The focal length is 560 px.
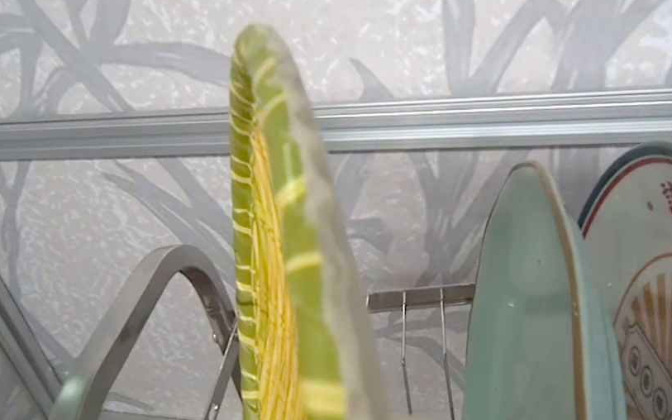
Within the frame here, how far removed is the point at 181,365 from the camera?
0.726m

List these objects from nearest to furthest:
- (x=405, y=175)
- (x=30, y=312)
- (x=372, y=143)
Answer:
(x=372, y=143), (x=405, y=175), (x=30, y=312)

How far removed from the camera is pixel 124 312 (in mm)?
248

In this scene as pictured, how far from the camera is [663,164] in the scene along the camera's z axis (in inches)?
7.76

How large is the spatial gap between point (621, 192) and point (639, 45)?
0.669 ft

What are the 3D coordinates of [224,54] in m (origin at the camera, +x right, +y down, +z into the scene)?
(-0.093, -0.123, 0.493)

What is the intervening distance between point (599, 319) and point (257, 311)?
0.371 feet

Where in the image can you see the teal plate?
[523,369]

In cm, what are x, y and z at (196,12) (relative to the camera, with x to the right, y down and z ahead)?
(-11.4, -15.2, 48.4)

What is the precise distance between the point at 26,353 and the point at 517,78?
70.1 cm

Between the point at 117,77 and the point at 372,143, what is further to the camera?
the point at 117,77

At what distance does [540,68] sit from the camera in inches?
16.39

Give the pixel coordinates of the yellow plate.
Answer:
(292,413)

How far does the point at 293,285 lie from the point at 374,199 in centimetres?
45.3

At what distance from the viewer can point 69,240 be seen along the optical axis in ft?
2.197

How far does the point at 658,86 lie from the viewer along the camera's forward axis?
15.52 inches

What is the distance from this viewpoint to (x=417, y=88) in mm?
455

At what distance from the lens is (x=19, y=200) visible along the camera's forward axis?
25.90 inches

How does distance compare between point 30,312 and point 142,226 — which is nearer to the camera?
point 142,226

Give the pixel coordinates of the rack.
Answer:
(69, 413)
